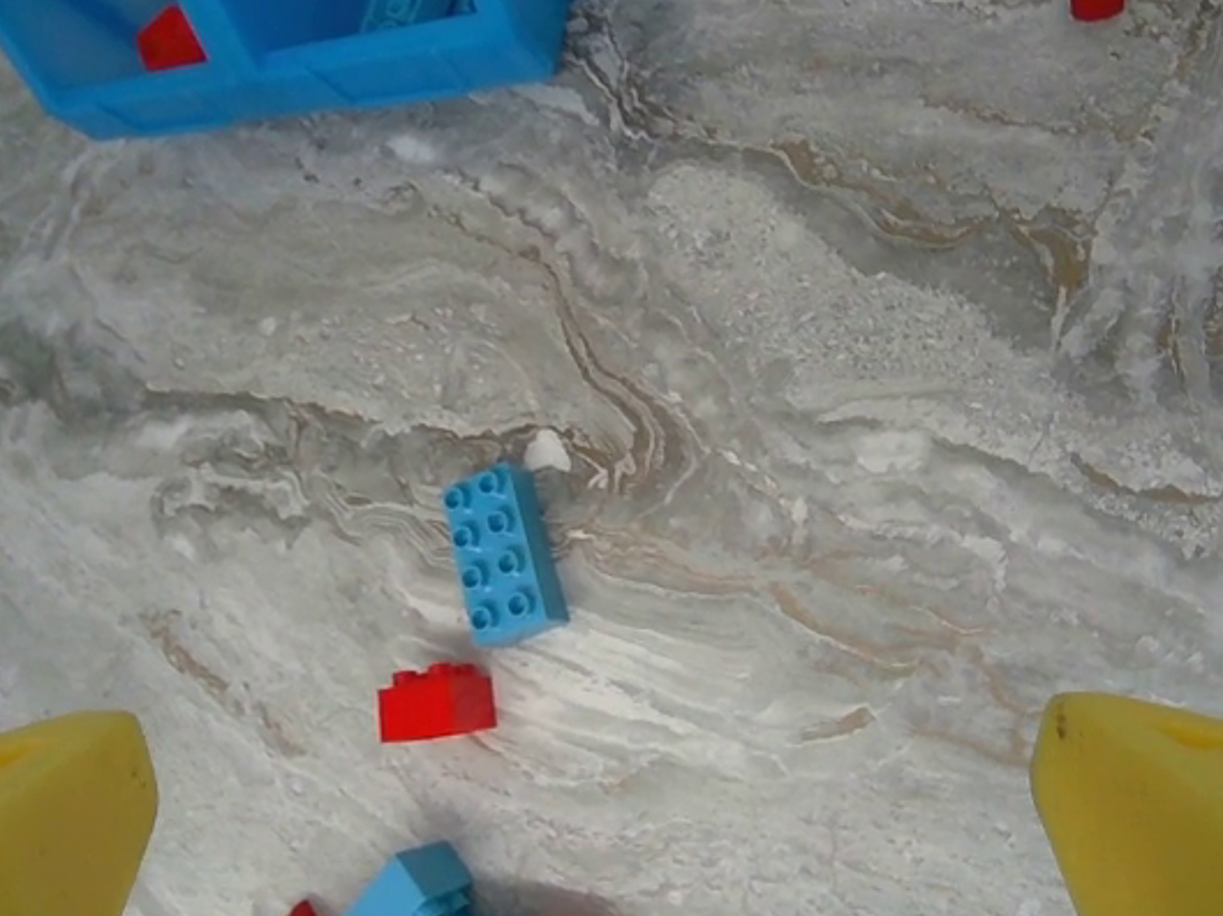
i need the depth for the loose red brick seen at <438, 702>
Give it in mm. 325 millimetres
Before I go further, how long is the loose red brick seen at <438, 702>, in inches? 1.7 inches
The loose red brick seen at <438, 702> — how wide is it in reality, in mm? 26 millimetres
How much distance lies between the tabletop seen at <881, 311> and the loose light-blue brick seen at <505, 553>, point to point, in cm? 16.3 centimetres
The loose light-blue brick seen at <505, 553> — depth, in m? 0.338 metres
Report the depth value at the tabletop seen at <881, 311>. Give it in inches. 12.7 inches
